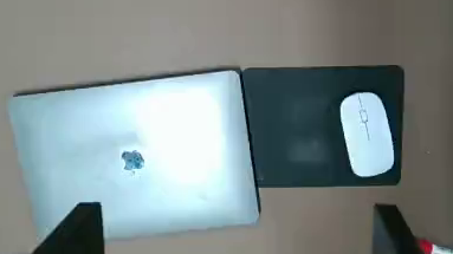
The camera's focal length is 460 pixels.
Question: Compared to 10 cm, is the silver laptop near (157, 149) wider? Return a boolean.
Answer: True

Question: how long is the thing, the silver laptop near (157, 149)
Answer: Approx. 30 cm.

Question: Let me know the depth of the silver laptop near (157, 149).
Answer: Approx. 60 cm.

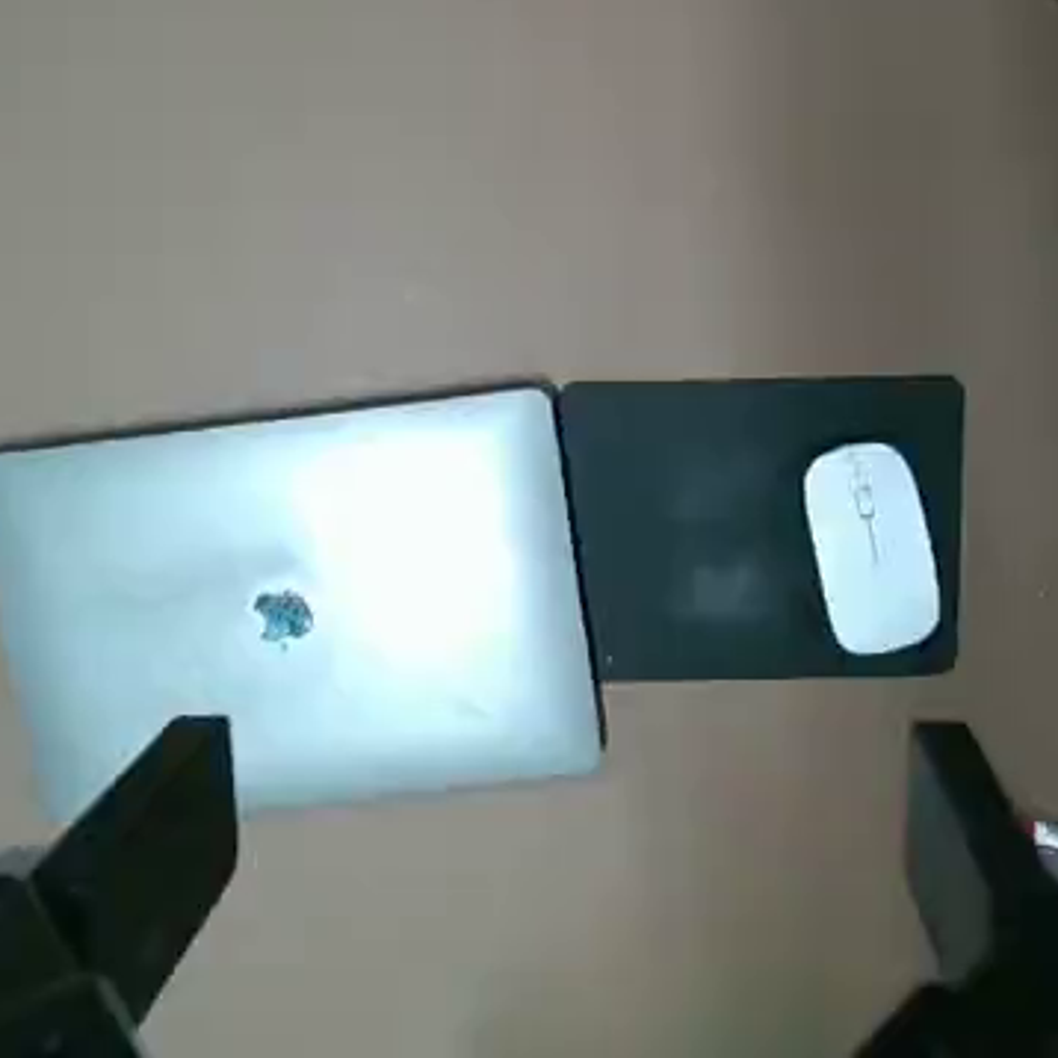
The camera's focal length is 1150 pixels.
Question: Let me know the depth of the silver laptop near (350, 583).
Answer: Approx. 59 cm.

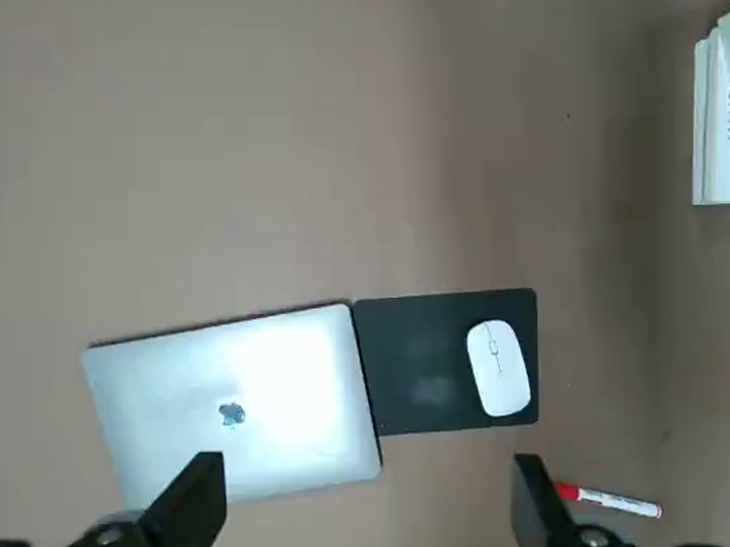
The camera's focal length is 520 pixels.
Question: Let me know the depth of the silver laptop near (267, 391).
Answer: Approx. 59 cm.

